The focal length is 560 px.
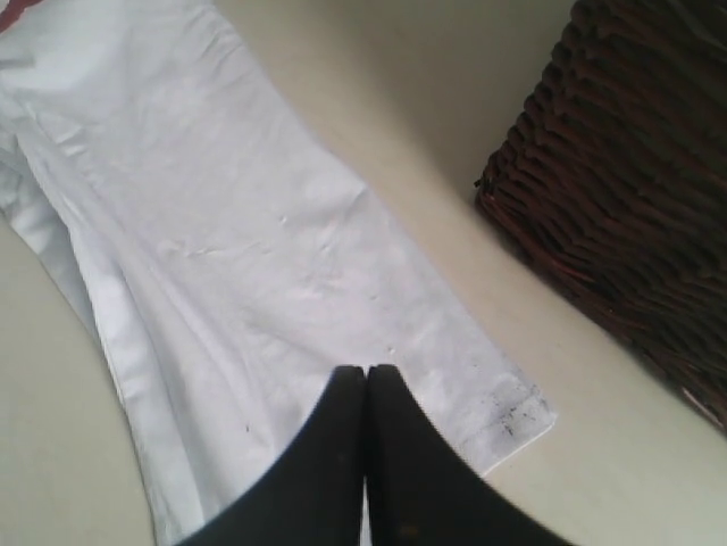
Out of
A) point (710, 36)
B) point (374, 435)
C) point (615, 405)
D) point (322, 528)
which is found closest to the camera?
point (322, 528)

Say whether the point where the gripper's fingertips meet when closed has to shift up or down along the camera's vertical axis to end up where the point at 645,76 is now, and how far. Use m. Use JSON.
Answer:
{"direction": "up", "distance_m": 0.091}

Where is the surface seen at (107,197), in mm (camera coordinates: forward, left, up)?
(345, 155, 31)

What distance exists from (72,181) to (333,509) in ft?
1.108

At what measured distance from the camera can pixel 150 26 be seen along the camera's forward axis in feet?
1.252

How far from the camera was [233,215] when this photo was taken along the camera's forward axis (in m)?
0.348

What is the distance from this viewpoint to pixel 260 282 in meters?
0.337

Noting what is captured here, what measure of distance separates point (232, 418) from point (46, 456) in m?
0.104

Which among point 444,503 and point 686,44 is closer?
point 444,503

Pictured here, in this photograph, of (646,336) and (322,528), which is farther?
(646,336)

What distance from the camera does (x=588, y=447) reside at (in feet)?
1.063

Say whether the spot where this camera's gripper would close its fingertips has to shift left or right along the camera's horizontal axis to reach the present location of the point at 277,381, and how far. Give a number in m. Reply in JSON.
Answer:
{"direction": "left", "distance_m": 0.049}

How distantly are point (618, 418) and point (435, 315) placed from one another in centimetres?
12.0

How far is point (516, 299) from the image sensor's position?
0.344 meters

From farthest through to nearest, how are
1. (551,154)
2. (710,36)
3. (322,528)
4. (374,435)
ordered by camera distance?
1. (551,154)
2. (710,36)
3. (374,435)
4. (322,528)

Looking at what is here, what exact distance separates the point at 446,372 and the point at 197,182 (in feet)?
0.633

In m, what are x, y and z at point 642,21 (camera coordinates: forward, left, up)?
(0.175, -0.087, 0.070)

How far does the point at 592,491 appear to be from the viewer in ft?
1.042

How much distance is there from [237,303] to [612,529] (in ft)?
0.807

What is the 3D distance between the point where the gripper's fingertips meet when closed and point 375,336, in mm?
214

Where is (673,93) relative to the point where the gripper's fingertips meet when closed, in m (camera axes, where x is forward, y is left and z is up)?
(0.063, -0.100, 0.084)

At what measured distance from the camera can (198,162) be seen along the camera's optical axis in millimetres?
357

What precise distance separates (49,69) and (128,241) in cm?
13.1

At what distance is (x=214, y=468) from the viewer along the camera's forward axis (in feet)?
1.018

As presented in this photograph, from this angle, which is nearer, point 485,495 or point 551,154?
point 485,495

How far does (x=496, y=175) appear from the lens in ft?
1.040

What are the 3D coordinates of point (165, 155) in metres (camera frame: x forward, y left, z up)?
(0.357, 0.124, 0.059)
